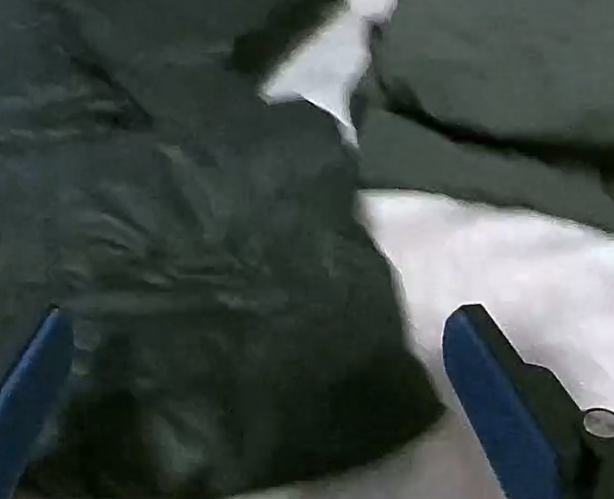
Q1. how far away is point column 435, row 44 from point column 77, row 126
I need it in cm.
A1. 17.3

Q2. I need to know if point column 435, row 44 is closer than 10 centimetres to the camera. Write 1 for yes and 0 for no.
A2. 0

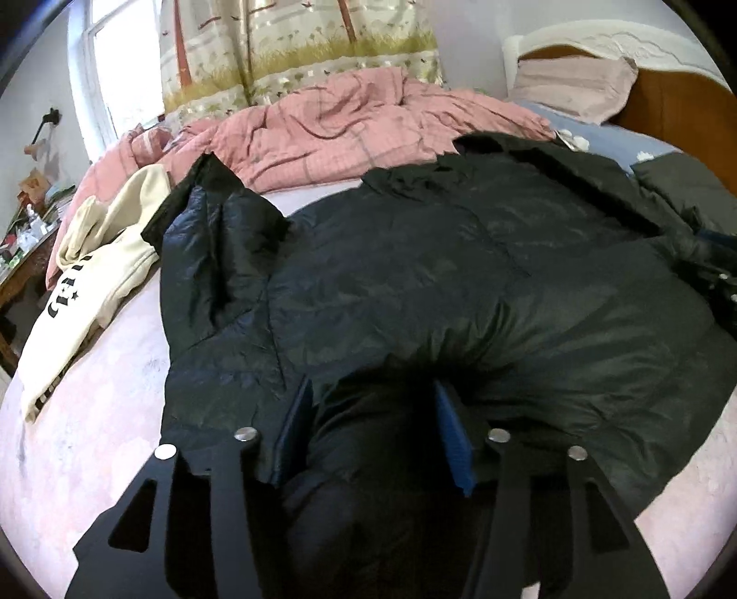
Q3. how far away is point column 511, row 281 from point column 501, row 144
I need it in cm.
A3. 28.7

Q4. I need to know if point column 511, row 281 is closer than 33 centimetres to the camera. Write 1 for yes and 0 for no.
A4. 1

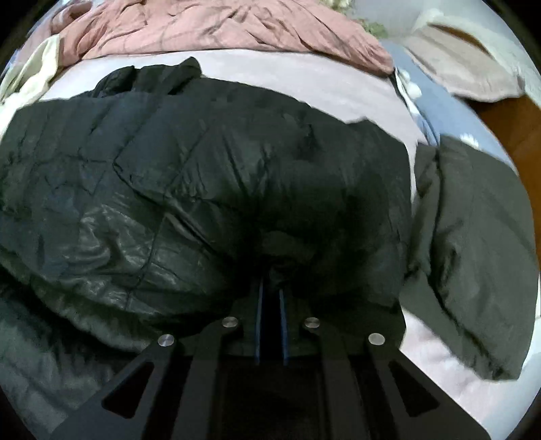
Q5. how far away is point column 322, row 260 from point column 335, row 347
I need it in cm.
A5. 6.5

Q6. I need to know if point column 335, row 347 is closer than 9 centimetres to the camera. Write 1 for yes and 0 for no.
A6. 1

